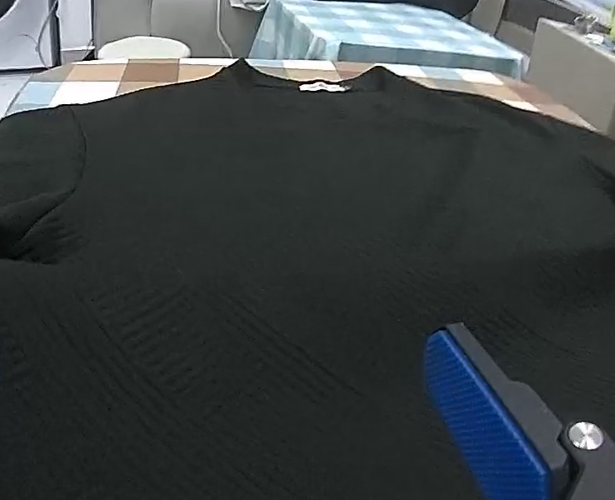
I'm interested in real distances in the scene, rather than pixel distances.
| Euclidean distance the spot at pixel x=351, y=101 to the spot at pixel x=229, y=221 | 34 cm. |
| camera range to the spot at pixel x=365, y=105 | 67 cm. |
| closest between the spot at pixel x=229, y=221 and the spot at pixel x=359, y=97 | The spot at pixel x=229, y=221. |
| the spot at pixel x=105, y=18 vs the spot at pixel x=351, y=101 nearer camera | The spot at pixel x=351, y=101. |
| the spot at pixel x=494, y=462 camera range | 9 cm. |
| the spot at pixel x=329, y=127 distance from viewpoint | 59 cm. |
